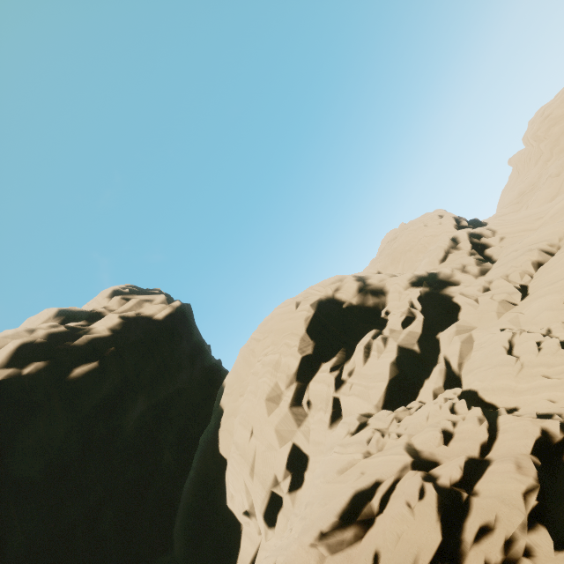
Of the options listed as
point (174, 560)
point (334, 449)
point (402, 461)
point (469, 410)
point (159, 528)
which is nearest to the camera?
point (402, 461)

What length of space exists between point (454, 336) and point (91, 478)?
2478 cm

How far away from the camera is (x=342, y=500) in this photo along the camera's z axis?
727cm

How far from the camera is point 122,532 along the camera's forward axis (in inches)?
663

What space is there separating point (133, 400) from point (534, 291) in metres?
30.4

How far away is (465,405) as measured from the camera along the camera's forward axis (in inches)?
390

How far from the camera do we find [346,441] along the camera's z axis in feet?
36.3

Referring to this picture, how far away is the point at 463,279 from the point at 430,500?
20.8 m

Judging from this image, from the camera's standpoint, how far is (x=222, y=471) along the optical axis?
687 inches

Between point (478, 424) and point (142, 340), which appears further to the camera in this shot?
point (142, 340)

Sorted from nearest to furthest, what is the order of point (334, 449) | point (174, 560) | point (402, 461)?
point (402, 461)
point (334, 449)
point (174, 560)

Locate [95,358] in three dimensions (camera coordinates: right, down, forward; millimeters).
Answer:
(-15511, 6344, 23469)

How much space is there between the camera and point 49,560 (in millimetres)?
14578

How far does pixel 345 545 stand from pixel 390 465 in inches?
91.1

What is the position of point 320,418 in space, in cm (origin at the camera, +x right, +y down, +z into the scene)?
(186, 659, 1366)

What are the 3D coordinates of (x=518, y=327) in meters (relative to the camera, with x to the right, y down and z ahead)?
(12.91, 2.48, 15.38)

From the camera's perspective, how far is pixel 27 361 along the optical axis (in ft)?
72.9

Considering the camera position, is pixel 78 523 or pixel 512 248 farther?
pixel 512 248

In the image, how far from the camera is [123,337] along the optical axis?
2759cm

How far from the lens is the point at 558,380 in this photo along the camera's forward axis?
396 inches

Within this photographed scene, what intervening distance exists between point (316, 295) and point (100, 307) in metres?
28.4

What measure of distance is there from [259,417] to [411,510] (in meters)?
9.70

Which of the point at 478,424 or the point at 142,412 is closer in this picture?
the point at 478,424
